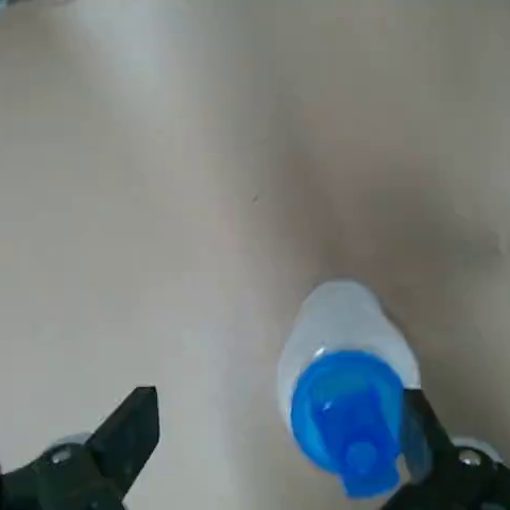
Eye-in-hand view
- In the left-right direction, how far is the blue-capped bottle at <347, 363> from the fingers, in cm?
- That's 2.9 centimetres right.
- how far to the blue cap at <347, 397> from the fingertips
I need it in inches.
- Looks like 1.7 inches.
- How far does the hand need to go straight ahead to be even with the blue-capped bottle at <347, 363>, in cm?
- 4.1 centimetres in the pointing direction.
